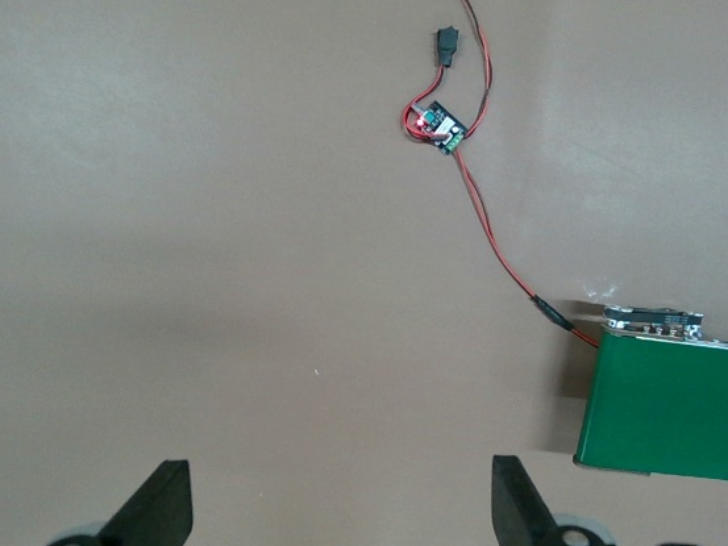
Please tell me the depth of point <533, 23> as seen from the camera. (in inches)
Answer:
21.0
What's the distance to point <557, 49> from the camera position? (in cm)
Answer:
53.8
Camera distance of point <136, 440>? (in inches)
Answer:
24.0
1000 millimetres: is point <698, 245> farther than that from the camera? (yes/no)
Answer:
No
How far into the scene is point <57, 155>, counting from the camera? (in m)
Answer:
0.557
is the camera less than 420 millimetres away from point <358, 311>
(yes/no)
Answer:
No
